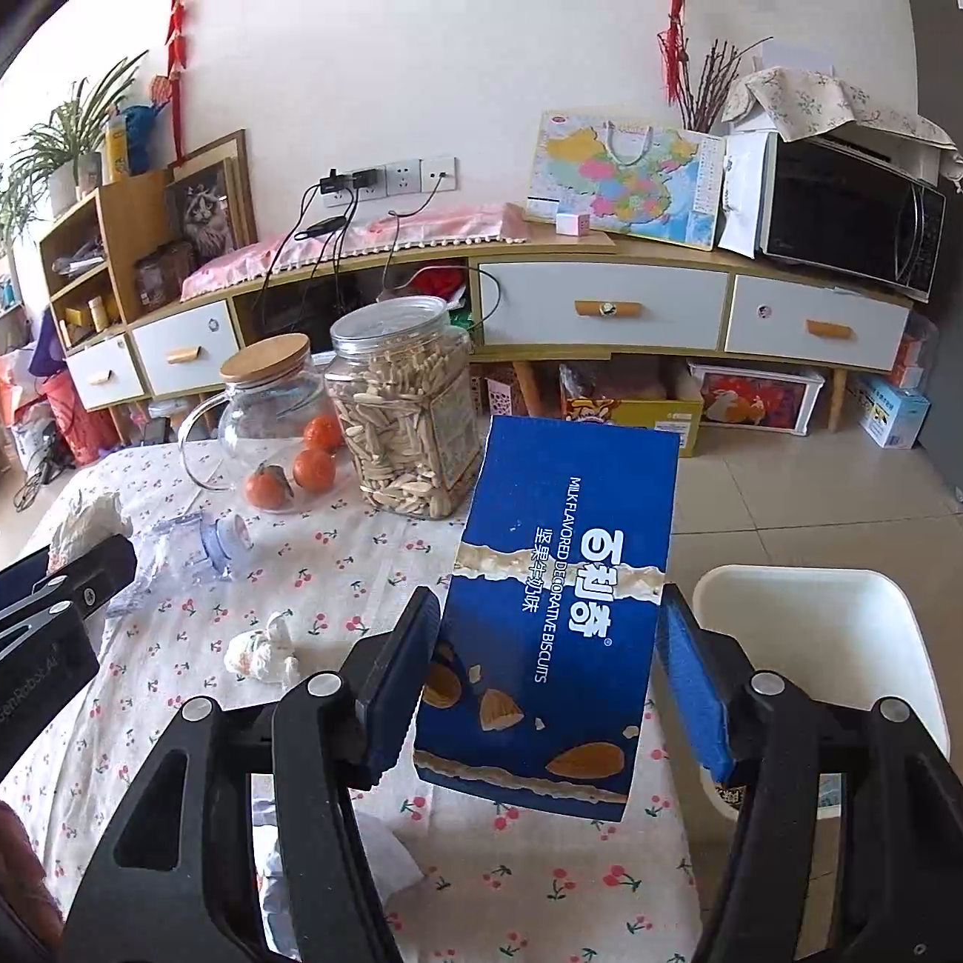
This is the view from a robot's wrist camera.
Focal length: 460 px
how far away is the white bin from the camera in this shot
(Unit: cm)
39.7 cm.
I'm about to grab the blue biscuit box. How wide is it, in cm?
5.3 cm.
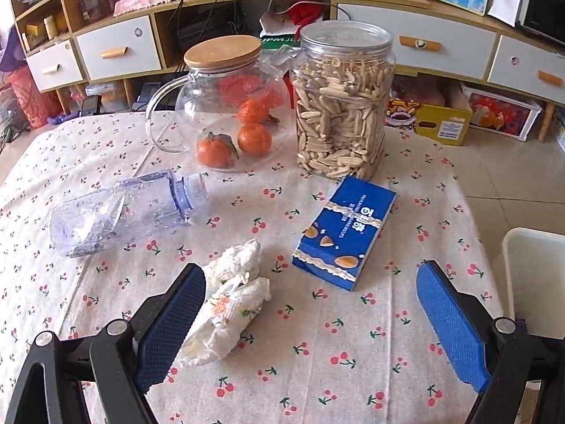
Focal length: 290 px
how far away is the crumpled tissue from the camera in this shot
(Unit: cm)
20.1 cm.
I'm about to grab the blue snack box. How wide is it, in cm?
5.6 cm.
